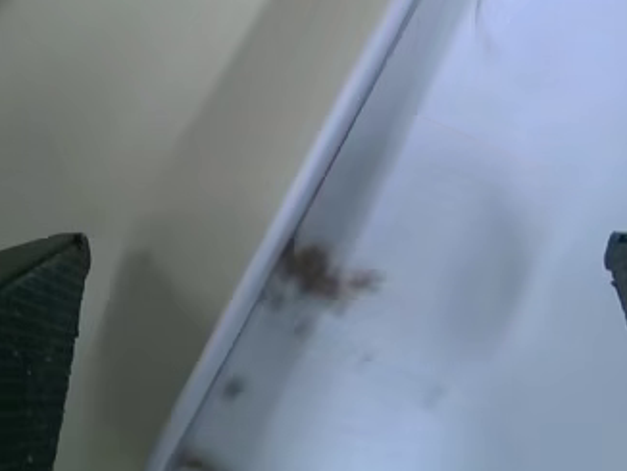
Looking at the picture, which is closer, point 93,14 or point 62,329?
point 62,329

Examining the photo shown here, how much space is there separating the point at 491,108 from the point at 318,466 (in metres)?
0.069

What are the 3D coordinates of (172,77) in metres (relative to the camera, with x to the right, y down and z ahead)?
(-0.024, -0.026, 0.125)

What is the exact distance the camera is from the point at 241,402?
0.112 meters

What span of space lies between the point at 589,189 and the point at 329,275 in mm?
51

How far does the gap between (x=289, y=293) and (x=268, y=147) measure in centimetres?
2.4

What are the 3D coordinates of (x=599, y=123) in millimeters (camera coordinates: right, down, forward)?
(53, -21, 141)

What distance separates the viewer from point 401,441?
11.7 centimetres

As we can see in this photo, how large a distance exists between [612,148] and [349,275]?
0.187ft

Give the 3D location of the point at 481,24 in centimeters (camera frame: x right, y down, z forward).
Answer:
(3.1, -3.9, 14.1)

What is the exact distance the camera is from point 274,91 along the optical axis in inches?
5.03

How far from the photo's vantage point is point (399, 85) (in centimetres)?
13.3

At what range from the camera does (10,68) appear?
117mm

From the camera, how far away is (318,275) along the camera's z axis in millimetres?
120

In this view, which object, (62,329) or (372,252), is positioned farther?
(372,252)

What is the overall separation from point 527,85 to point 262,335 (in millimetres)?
68

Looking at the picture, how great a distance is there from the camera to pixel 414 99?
13.3 cm

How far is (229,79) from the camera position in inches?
4.99

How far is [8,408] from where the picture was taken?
0.072 metres
